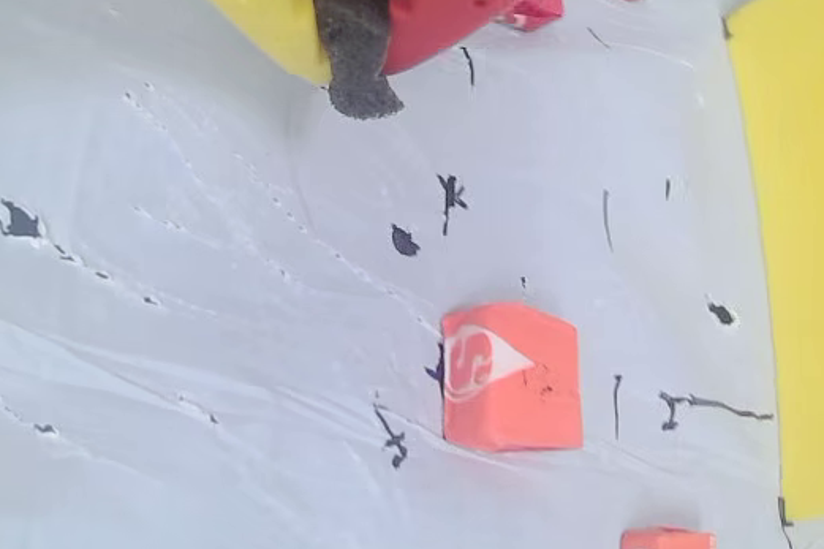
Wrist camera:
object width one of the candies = 10cm
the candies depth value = 27cm
